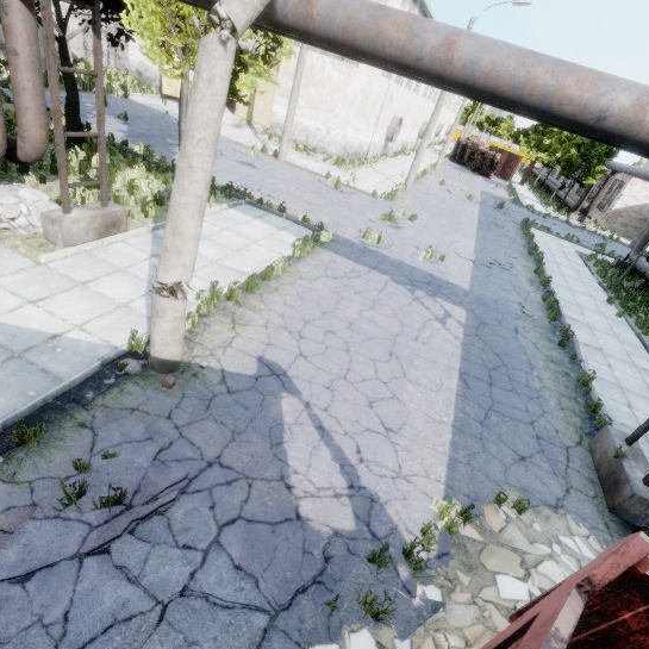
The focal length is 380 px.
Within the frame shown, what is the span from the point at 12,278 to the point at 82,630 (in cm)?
631

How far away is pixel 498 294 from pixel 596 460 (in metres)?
7.54

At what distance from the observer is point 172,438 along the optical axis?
5159mm

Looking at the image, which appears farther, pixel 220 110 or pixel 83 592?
pixel 220 110

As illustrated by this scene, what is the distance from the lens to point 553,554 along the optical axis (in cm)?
506

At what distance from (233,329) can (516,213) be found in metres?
29.8

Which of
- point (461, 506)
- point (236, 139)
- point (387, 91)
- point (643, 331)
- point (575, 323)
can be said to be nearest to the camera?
point (461, 506)

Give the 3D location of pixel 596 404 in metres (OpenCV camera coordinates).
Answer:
(6.24, 1.85, 8.73)

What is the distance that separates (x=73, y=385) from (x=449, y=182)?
35.0m

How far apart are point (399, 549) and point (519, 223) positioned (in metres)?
27.9

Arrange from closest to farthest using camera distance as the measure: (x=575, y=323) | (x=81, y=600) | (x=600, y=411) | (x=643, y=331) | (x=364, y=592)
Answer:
(x=81, y=600), (x=364, y=592), (x=600, y=411), (x=575, y=323), (x=643, y=331)

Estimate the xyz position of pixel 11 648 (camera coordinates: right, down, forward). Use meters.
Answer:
(-2.64, 2.73, 3.05)

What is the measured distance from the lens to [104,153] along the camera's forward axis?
339 inches

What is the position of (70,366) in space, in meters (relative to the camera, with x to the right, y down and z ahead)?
(-3.84, 0.64, 5.71)

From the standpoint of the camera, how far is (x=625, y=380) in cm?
1085

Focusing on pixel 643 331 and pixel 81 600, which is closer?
pixel 81 600

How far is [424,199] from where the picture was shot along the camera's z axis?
2464 cm

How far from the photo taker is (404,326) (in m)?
9.76

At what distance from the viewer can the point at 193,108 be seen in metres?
4.58

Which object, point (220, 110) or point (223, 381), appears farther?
point (223, 381)

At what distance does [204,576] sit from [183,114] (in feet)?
40.2

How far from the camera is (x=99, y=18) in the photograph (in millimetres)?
7422

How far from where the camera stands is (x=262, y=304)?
8.73 metres
